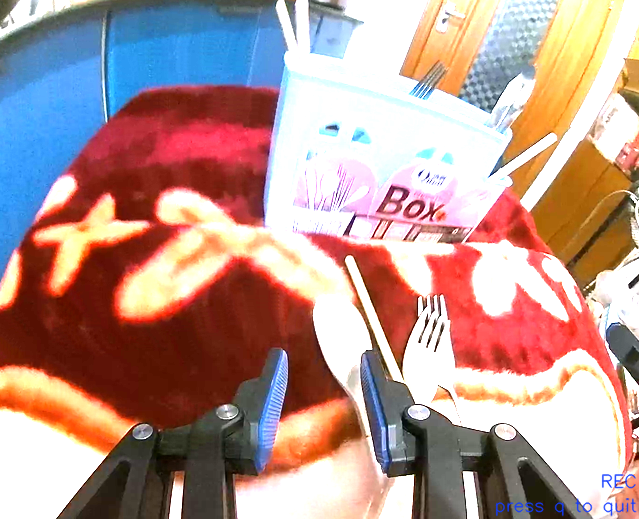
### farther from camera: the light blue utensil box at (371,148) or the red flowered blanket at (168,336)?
The light blue utensil box

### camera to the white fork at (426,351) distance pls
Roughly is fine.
149 mm

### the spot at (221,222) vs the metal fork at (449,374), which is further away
The spot at (221,222)

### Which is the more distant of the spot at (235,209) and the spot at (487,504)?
The spot at (235,209)

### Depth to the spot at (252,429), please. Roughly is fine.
69 mm

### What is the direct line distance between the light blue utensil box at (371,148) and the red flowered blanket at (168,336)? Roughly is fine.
148 mm

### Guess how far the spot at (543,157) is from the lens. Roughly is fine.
1062 mm

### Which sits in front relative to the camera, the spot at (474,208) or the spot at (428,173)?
The spot at (428,173)

